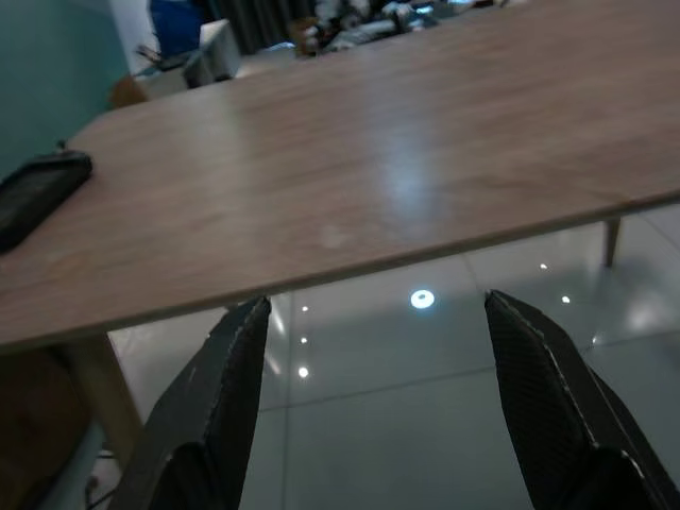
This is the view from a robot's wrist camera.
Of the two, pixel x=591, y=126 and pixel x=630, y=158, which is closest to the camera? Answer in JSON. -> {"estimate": "pixel x=630, y=158"}
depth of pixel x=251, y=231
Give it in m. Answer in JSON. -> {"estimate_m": 0.332}
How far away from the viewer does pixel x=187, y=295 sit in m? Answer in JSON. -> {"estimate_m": 0.286}
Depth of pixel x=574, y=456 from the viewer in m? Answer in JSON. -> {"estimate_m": 0.069}
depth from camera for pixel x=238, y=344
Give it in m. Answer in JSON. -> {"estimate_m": 0.087}
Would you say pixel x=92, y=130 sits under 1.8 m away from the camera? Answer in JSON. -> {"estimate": true}
